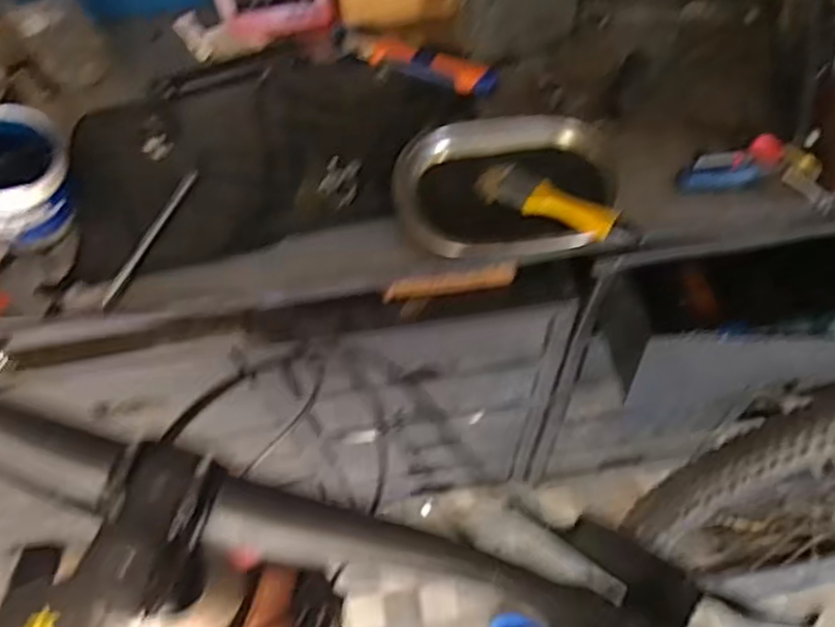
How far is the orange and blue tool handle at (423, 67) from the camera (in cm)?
79.7
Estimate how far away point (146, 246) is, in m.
0.721
